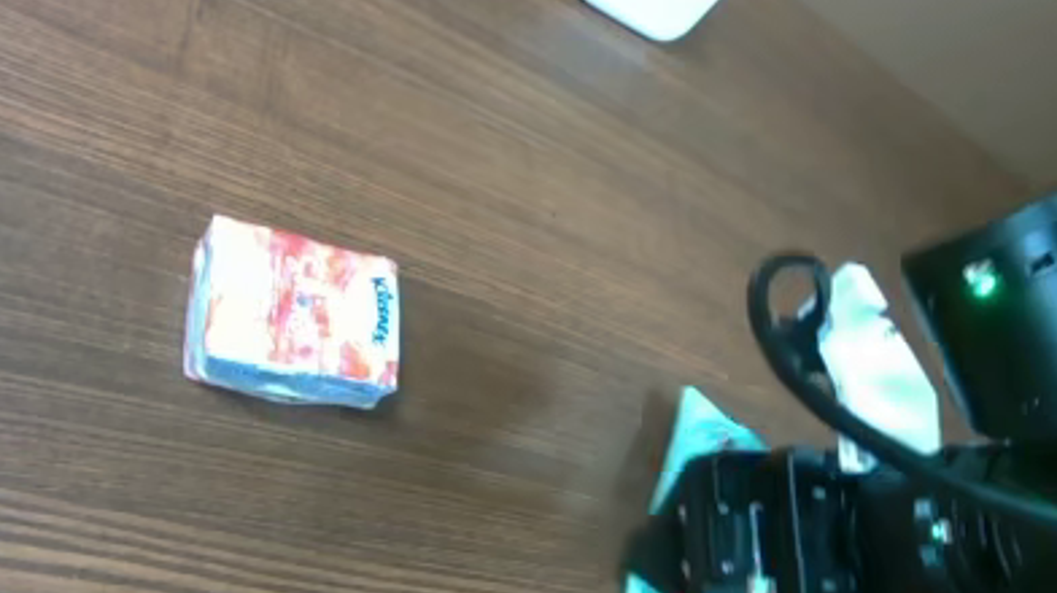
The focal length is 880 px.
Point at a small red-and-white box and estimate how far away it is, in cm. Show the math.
Pixel: (292, 316)
Edge pixels: (190, 296), (399, 338)
Apparent size = sqrt((399 - 190)^2 + (338 - 296)^2) = 213 px
Actual size: about 7.3 cm
Distance = focal length * actual size / apparent size = 880 * 7.3 / 213 = 30.2 cm
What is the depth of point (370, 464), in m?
0.337
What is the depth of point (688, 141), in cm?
54.8
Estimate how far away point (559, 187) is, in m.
0.458
